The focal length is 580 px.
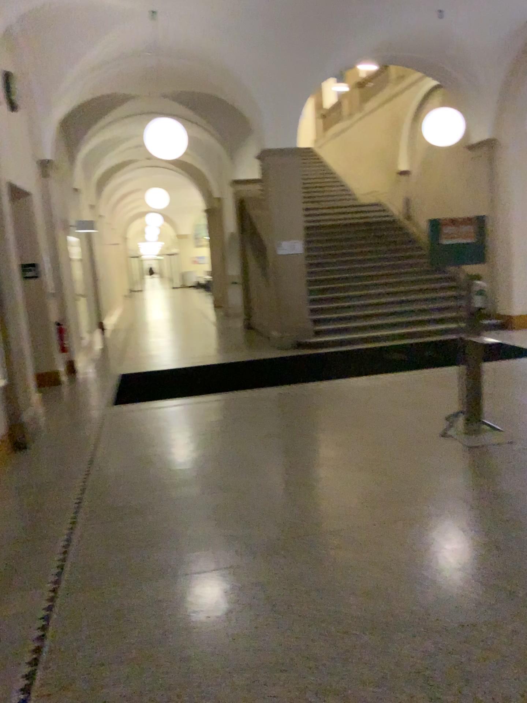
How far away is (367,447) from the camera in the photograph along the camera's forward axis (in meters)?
4.75

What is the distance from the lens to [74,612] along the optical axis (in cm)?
276

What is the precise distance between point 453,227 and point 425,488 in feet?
7.62

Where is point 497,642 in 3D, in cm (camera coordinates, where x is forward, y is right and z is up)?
(237, 96, -122)

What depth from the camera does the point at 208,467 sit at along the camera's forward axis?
15.1 ft

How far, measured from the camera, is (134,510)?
12.6ft

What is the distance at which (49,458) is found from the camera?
5.00 m

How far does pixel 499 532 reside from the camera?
10.6 ft

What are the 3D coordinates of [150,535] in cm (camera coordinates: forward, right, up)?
(348, -67, -115)

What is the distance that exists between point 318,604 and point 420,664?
1.83ft

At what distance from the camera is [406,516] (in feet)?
11.5

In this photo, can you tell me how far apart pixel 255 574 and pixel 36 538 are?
1.45m

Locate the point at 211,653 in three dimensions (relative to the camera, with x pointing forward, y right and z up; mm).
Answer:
(2414, -211, -1285)

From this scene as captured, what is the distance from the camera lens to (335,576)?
115 inches

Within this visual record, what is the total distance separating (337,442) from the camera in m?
4.96

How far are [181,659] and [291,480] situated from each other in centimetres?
191
